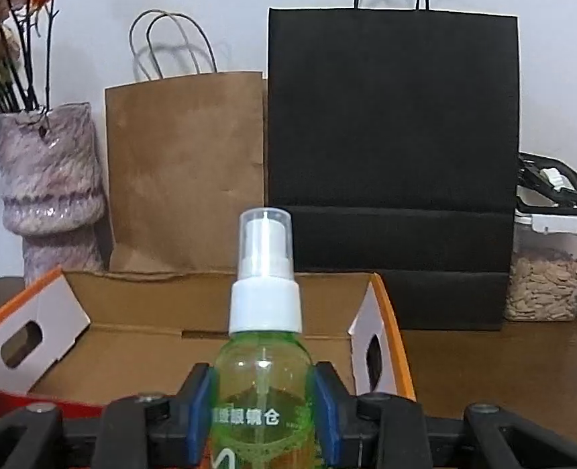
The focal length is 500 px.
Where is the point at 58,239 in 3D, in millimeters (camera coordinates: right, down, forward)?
(-281, 4, 565)

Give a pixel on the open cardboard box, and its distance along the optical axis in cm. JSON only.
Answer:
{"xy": [154, 345], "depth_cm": 48.6}

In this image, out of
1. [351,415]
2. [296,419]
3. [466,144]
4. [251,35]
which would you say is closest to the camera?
[351,415]

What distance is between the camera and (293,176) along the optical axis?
505 mm

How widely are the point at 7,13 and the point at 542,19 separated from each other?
63.0 centimetres

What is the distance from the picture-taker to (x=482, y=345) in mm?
477

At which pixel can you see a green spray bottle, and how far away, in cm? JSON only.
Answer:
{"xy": [261, 404], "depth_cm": 12.3}

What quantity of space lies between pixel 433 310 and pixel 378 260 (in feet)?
0.269

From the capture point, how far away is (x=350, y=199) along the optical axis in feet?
1.649

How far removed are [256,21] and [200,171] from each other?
0.201 meters

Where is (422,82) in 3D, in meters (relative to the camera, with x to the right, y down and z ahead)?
(0.133, -0.150, 0.465)

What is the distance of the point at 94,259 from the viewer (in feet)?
2.029

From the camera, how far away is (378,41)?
18.27 inches

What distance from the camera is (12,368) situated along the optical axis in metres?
0.375

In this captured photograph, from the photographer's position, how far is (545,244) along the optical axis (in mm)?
496

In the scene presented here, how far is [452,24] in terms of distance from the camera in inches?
17.57

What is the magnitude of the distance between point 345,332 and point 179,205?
0.782 ft

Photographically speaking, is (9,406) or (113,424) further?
(9,406)

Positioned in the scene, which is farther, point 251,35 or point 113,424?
point 251,35
